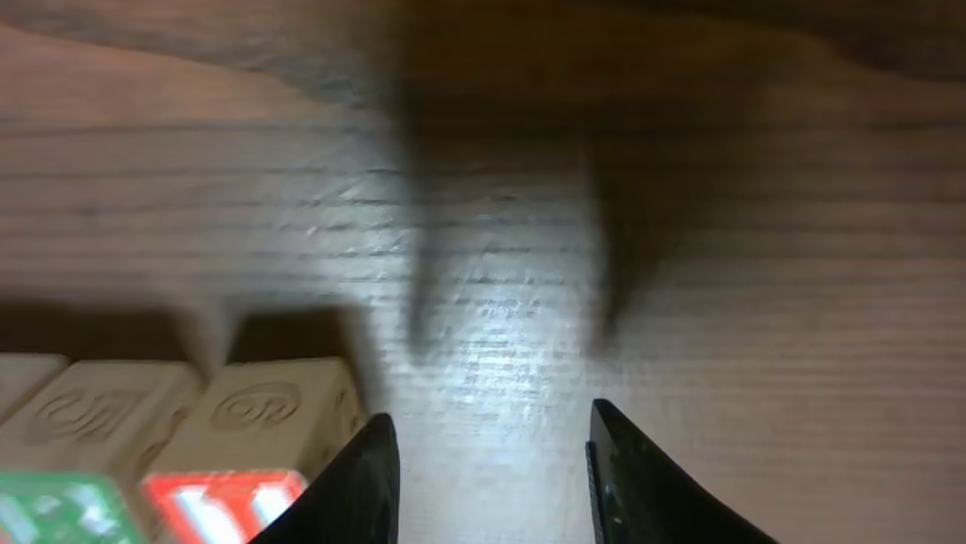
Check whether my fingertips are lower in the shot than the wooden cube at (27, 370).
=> Yes.
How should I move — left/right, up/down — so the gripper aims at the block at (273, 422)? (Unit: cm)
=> Move 4.0 cm to the left and 0.4 cm up.
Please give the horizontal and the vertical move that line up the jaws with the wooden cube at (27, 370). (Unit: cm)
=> You'd go 10.3 cm to the left and 0.4 cm up.
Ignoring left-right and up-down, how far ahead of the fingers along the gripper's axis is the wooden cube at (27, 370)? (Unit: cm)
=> 1.9 cm or so.
